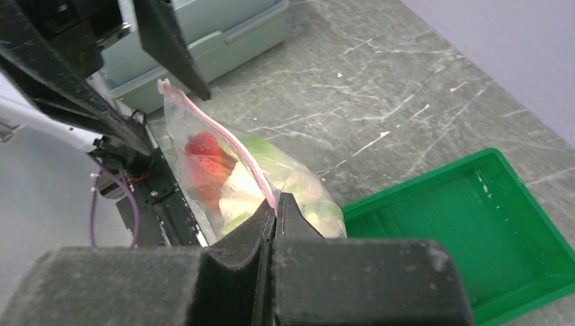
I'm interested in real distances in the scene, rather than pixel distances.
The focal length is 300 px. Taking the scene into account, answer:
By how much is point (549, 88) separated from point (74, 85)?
746 mm

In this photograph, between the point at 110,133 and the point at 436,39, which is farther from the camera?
the point at 436,39

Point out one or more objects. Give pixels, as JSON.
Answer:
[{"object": "pink zipper", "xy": [234, 146]}]

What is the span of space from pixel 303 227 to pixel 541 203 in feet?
2.124

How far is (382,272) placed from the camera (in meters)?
0.032

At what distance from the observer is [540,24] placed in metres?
0.519

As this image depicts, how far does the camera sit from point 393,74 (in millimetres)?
677

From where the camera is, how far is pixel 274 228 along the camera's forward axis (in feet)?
0.320

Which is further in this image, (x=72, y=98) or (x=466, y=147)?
(x=466, y=147)

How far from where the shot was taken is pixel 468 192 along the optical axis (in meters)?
0.559

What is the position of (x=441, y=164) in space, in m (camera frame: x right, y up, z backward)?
(0.299, -0.005, -0.587)

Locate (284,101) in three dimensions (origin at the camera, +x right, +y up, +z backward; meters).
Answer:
(-0.019, 0.136, -0.670)

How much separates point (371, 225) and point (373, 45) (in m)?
0.438

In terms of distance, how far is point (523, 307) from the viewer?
1.409 feet

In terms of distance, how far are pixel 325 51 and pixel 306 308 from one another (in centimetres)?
74.5

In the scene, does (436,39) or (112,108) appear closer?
(112,108)

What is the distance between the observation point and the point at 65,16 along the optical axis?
194 mm

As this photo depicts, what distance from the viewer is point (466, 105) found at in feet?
2.078
